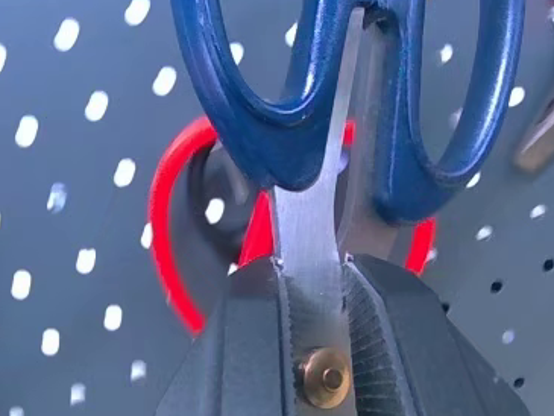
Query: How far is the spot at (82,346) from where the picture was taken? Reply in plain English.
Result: Roughly 197 mm from the viewpoint.
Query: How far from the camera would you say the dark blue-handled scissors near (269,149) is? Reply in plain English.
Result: About 102 mm.
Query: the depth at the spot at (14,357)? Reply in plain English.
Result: Somewhere near 194 mm.
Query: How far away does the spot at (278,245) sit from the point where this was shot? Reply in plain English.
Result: About 107 mm from the camera.
